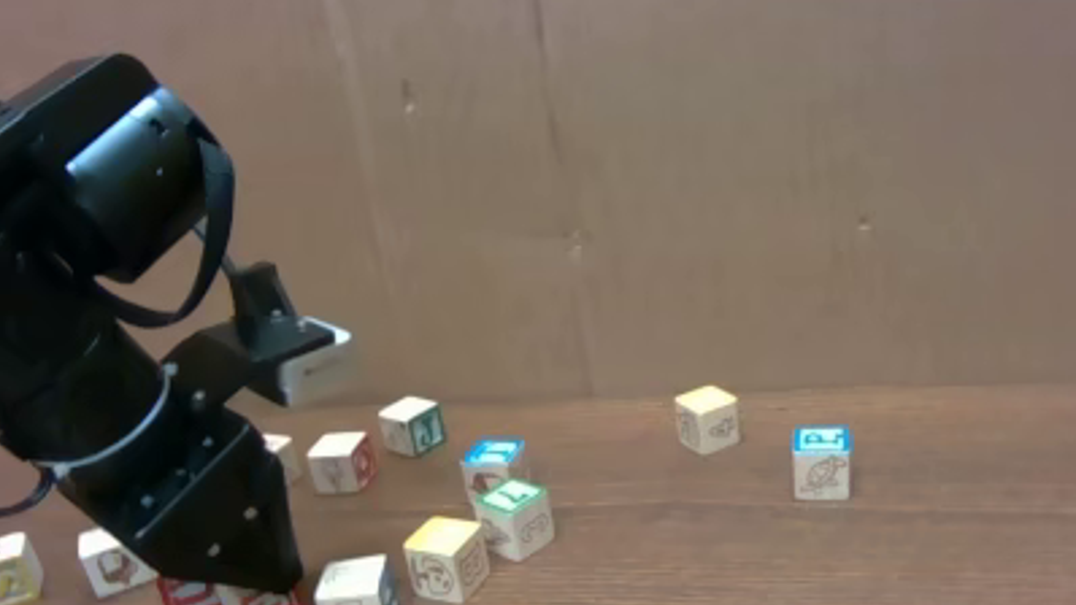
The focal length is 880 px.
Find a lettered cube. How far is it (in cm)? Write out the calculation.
Location: (515, 506)
Opposite edges: (506, 482), (528, 554)
Span in pixels = sqrt((528 - 506)^2 + (554 - 482)^2) = 75 px
Physical span: about 4.1 cm
Depth = focal length * physical span / span in pixels = 880 * 4.1 / 75 = 48.1 cm
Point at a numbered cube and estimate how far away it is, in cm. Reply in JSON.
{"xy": [358, 584], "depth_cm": 41.3}
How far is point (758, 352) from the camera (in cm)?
61.8
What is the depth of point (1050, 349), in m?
0.575
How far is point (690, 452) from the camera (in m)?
0.558
